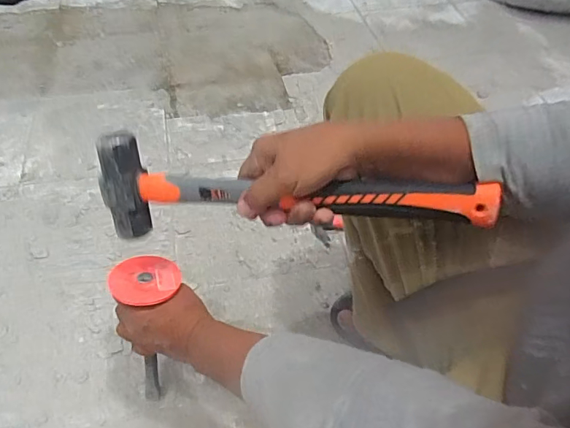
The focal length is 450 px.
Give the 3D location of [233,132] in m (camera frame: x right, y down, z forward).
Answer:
(-0.117, -0.183, 1.025)

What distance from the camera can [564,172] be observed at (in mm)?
369

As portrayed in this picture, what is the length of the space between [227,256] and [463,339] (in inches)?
17.98

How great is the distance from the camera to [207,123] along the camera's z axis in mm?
1038

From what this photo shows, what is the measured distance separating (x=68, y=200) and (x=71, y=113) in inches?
10.81

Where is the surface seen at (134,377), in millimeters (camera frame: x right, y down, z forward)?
(-218, 237, 629)

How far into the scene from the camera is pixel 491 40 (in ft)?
4.45

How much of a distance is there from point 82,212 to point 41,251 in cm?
10.5

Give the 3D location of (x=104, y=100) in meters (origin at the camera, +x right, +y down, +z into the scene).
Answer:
(-0.436, -0.273, 1.075)

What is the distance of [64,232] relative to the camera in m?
0.80

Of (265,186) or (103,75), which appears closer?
(265,186)

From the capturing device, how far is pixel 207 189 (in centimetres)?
42.6

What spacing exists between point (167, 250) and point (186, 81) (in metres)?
0.55

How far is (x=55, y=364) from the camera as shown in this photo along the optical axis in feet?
2.10

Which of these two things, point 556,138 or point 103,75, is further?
point 103,75

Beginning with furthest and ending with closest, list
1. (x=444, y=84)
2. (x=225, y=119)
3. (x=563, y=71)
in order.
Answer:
1. (x=563, y=71)
2. (x=225, y=119)
3. (x=444, y=84)

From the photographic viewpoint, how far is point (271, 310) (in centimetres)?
72.3

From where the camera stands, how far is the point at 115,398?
611 millimetres

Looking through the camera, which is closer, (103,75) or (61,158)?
(61,158)

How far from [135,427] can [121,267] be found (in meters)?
0.24

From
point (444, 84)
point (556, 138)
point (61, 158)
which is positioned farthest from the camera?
point (61, 158)

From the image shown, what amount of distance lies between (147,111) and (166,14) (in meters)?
0.49

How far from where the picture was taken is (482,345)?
39.1 cm
